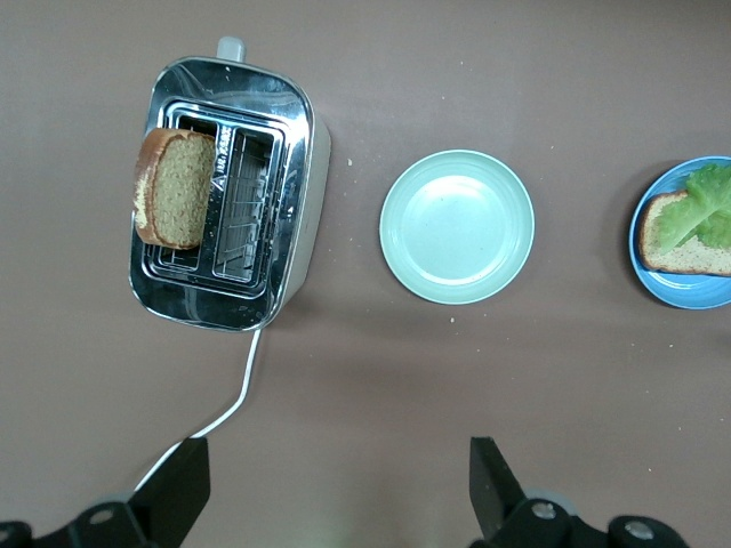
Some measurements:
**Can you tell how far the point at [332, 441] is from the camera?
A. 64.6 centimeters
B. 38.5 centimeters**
A

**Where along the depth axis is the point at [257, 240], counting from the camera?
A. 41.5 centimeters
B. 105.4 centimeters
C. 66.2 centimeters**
A

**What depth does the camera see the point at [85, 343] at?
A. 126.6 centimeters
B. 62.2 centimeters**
B

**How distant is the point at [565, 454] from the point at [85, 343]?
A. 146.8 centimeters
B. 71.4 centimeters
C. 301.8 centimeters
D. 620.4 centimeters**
B

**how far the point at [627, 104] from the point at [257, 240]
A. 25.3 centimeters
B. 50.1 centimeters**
B

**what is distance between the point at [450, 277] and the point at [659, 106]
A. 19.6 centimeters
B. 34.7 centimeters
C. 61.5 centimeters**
B

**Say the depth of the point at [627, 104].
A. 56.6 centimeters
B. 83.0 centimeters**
A

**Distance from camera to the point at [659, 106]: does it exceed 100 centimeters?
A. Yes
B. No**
B

